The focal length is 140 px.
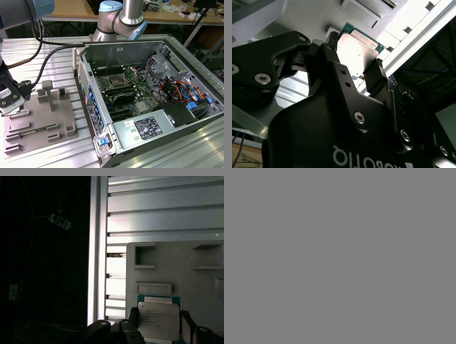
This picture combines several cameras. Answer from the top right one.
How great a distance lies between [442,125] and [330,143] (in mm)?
1304

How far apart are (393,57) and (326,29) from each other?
0.424 ft

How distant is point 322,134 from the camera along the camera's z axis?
6.2cm

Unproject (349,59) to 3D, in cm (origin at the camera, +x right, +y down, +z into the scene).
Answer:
(0.7, -2.6, 15.2)

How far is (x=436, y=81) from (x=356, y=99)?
58.75 inches

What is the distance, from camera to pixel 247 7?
125 mm

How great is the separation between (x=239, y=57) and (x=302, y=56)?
45 mm

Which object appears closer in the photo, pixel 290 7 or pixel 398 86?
pixel 290 7

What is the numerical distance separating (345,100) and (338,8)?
0.168 m

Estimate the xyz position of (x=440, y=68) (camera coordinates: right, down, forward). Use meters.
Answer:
(0.838, -0.123, 1.176)

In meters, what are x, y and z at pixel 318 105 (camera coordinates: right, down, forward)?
(-0.013, 0.012, 0.073)

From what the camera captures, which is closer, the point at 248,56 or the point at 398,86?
the point at 248,56

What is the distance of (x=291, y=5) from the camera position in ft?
0.639

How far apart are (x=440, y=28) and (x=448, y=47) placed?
1079 mm

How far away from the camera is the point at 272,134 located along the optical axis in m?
0.054

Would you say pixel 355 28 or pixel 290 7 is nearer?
pixel 355 28

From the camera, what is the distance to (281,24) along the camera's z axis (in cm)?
21.3

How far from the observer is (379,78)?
137mm

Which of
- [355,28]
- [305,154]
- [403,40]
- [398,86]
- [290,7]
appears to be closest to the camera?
[305,154]

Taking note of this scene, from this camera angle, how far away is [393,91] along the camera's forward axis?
11.1 centimetres

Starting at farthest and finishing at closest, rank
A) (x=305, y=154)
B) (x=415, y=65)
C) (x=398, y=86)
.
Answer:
(x=398, y=86)
(x=415, y=65)
(x=305, y=154)

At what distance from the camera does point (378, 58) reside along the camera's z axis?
0.154 metres

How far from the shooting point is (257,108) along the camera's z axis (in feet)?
0.206
